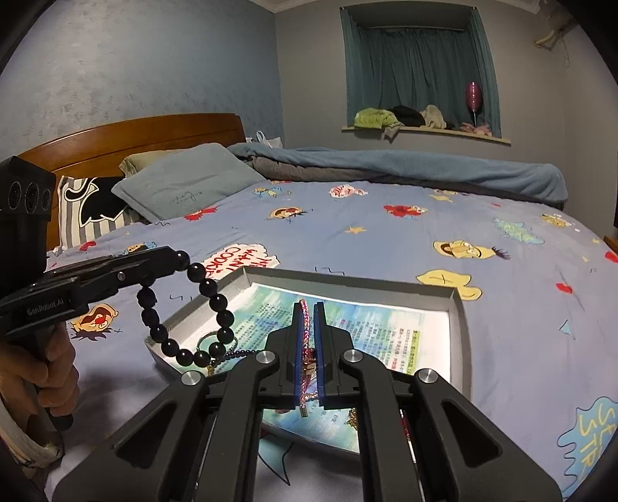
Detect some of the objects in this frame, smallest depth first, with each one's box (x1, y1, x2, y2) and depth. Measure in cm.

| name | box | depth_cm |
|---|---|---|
| dark beaded keychain | [137, 251, 256, 368] | 15.4 |
| shallow gray box | [145, 267, 471, 399] | 25.1 |
| blue-gray pillow | [112, 143, 265, 223] | 86.3 |
| pink balloon | [466, 82, 483, 113] | 153.9 |
| green cloth | [354, 108, 399, 129] | 183.4 |
| white plastic bag | [256, 131, 283, 148] | 193.0 |

